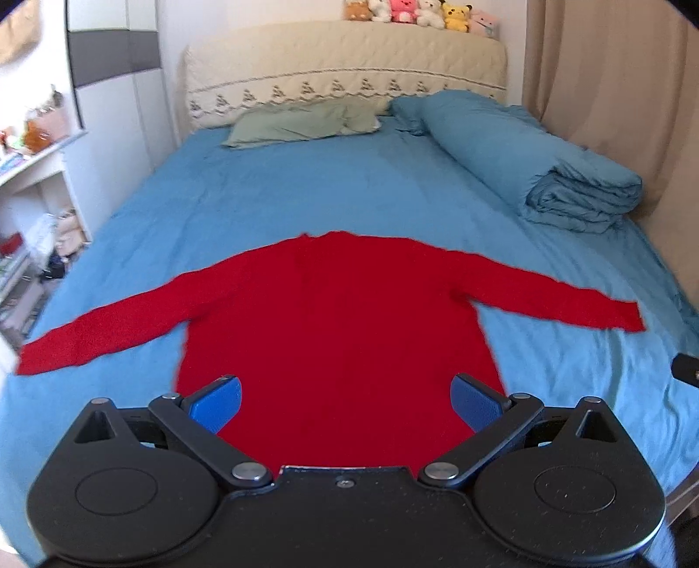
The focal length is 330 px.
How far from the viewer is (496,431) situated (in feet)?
0.25

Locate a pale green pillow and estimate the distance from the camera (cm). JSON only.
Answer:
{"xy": [301, 124], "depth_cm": 117.6}

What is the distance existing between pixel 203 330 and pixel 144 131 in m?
1.41

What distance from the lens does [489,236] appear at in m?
0.63

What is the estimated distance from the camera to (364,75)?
4.458ft

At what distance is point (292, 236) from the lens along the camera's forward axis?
645 mm

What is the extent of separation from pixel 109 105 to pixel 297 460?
1501mm

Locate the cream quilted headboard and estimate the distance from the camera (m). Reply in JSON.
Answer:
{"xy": [341, 83], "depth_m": 1.382}

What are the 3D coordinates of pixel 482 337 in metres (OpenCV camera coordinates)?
(0.195, 0.045, 0.441)

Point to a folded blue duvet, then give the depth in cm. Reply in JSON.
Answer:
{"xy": [538, 170], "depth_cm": 61.2}

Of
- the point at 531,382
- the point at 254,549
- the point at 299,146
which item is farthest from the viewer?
the point at 299,146

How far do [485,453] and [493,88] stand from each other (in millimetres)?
1988

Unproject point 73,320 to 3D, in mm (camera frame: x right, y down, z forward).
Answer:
(-538, 28, 466)

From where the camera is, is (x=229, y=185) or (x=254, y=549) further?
(x=229, y=185)

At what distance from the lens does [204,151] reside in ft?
3.78

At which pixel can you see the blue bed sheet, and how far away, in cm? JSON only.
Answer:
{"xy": [305, 187], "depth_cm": 82.7}

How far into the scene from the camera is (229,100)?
1410mm

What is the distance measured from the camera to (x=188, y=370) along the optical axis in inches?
15.95

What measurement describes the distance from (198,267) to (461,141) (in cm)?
85.6

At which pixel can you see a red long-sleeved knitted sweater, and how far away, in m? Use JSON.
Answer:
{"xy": [336, 324], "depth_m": 0.466}

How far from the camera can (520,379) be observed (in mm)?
384

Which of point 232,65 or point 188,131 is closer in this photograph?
point 232,65
